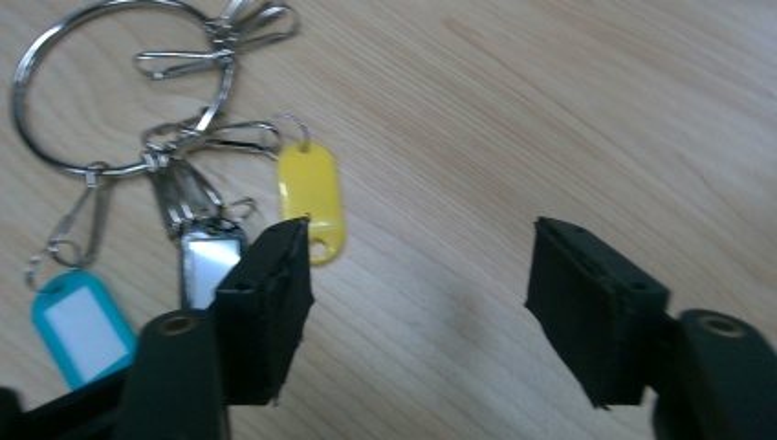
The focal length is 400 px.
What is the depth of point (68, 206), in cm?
14.1
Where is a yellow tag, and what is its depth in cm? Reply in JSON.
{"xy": [308, 187], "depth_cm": 14.7}
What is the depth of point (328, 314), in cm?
13.5
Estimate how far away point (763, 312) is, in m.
0.147
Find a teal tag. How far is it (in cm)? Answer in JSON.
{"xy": [87, 334], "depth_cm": 12.3}
